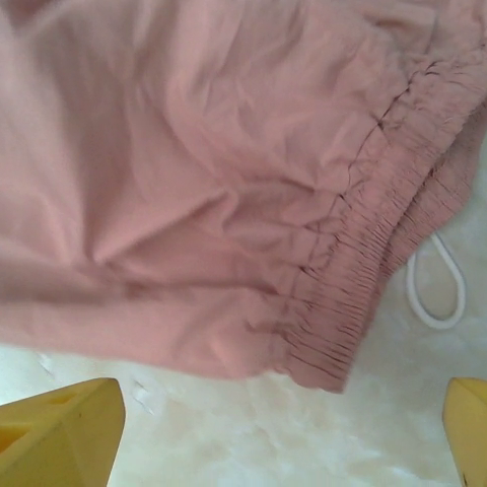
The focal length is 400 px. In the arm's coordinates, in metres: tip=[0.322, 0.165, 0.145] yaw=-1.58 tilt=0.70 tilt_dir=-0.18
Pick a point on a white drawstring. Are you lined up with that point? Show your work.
White drawstring: at (429, 320)
Where the gripper would land if lowered straight down: (248, 368)
Error right in the picture ≈ 0.111 m
Error up in the picture ≈ 0.027 m
Picture right, in the arm's axes = (cos(yaw), sin(yaw)) = (cos(-1.58), sin(-1.58)) = (-0.009, -1.000)
Picture up, in the arm's axes = (-sin(yaw), cos(yaw)) = (1.000, -0.009)
Move = error right · picture right + error up · picture up = 0.111 · (-0.009, -1.000) + 0.027 · (1.000, -0.009) = (0.026, -0.111) m
Goal = tip + move = (0.322, 0.165) + (0.026, -0.111) = (0.348, 0.054) m
Distance to move = √(0.026² + (-0.111)²) = 0.114 m
Lined up (within 0.02 m)? 0.114 ≥ 0.02, so no
